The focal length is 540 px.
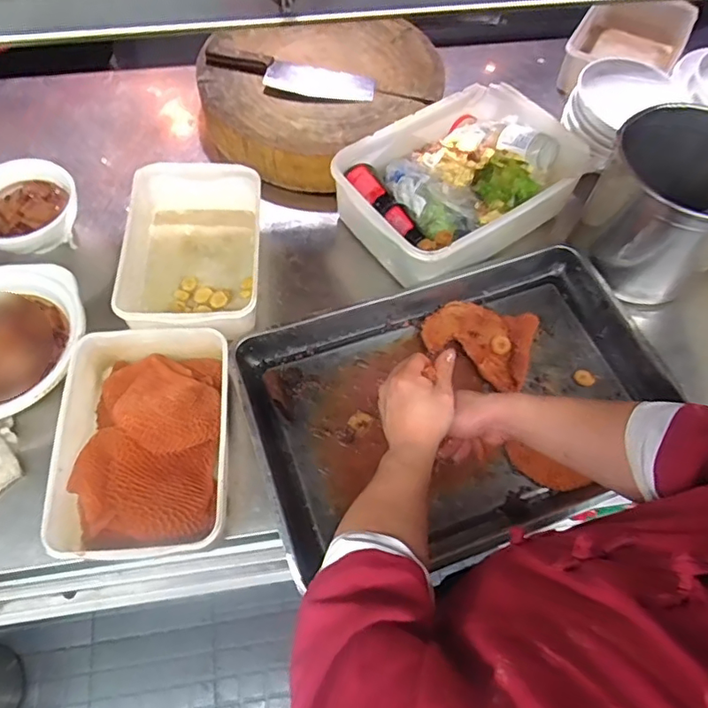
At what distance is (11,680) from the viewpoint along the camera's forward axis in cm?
126.8

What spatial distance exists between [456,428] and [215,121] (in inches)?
28.84

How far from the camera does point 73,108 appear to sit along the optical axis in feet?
3.633

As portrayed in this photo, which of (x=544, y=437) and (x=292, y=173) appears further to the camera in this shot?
(x=292, y=173)

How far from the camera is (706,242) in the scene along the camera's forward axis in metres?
0.774

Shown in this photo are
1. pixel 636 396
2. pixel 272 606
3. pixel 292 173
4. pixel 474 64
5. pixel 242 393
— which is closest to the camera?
pixel 242 393

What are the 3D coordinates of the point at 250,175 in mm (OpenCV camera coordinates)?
(-174, -300, 915)

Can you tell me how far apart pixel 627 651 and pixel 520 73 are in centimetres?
124.0

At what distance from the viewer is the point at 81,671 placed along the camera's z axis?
131.2cm

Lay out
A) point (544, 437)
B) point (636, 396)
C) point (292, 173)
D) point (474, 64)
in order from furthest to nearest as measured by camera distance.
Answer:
1. point (474, 64)
2. point (292, 173)
3. point (636, 396)
4. point (544, 437)

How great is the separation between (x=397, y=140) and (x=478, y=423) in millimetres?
561

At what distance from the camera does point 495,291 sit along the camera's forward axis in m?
0.906

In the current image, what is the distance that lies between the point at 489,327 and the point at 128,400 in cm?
54.0

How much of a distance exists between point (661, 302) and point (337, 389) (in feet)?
1.807

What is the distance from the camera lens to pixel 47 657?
1313 millimetres

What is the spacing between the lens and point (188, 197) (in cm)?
94.4

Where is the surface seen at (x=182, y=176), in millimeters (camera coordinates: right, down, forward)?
(-287, -297, 906)

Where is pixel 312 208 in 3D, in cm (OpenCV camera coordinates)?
(-7.7, -27.1, 101.5)

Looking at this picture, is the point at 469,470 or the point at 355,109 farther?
the point at 355,109

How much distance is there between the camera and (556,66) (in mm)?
1168

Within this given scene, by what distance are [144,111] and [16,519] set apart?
2.695 feet

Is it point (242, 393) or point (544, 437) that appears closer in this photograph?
point (544, 437)

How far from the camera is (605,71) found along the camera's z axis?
99.5 centimetres
